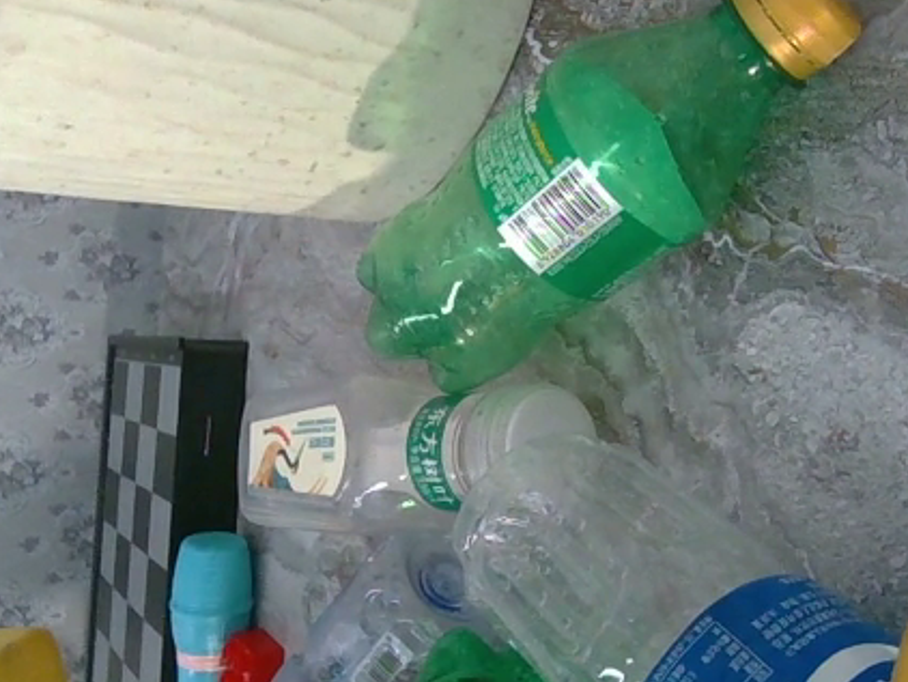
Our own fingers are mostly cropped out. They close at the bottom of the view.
How far is the small red block from the end effector fingertips? [centimetres]
Answer:
40.5cm
